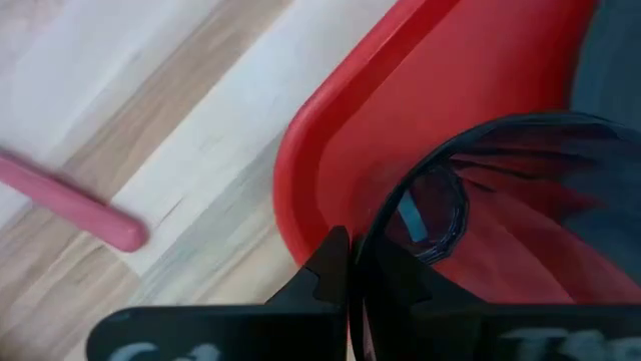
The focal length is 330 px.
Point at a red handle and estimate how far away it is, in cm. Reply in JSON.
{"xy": [103, 221], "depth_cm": 18.8}
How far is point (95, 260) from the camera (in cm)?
19.6
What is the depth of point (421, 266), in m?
0.074
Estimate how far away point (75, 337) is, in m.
0.202
